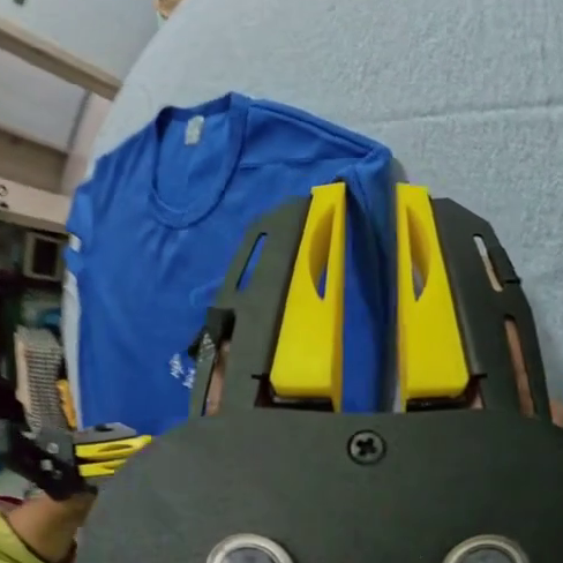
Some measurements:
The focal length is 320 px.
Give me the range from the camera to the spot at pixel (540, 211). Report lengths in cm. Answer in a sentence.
Relative to the camera, the spot at pixel (540, 211) sits at a depth of 12.6 cm.

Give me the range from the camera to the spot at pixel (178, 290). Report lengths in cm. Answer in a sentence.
Relative to the camera, the spot at pixel (178, 290) sits at a depth of 34.1 cm.

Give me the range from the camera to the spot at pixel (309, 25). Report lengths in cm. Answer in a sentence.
Relative to the camera, the spot at pixel (309, 25) sits at a depth of 23.8 cm.

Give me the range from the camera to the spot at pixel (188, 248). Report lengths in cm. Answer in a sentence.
Relative to the camera, the spot at pixel (188, 248) sits at a depth of 33.0 cm.

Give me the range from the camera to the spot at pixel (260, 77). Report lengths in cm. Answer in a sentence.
Relative to the camera, the spot at pixel (260, 77) sits at a depth of 27.7 cm.

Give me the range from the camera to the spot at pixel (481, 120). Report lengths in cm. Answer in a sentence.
Relative to the camera, the spot at pixel (481, 120) sits at a depth of 14.4 cm.

